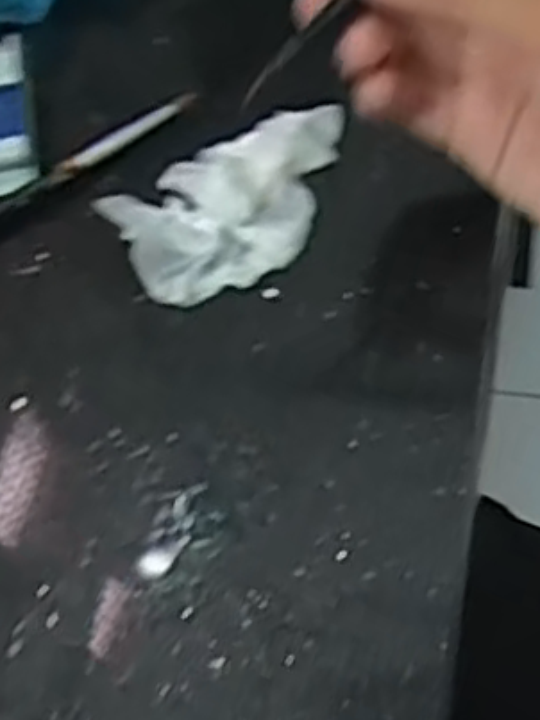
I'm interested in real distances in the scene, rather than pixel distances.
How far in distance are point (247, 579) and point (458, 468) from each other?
66 mm

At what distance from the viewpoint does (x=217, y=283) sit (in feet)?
1.156

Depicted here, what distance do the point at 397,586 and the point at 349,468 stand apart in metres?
0.039

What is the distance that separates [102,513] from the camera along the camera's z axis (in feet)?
1.037

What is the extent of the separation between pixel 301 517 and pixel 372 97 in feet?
0.391

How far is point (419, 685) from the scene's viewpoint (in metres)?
0.275

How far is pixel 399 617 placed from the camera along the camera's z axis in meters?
0.287

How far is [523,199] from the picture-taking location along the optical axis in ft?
1.093

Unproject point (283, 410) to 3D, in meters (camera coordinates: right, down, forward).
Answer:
(0.004, 0.015, 0.328)

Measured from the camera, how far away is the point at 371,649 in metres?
0.283

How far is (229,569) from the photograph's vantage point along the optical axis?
300 millimetres

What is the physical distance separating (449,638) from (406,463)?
0.178 ft

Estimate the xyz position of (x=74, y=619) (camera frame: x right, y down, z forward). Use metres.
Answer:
(-0.052, 0.069, 0.301)

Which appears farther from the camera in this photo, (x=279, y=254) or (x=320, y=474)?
(x=279, y=254)

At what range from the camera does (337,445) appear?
1.048 feet

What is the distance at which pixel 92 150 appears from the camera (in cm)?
39.0

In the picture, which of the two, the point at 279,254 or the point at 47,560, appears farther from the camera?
the point at 279,254

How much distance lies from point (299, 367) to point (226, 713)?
10.6 cm

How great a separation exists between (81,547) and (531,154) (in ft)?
0.544

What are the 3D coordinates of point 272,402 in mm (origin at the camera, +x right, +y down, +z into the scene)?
(1, 13, 329)
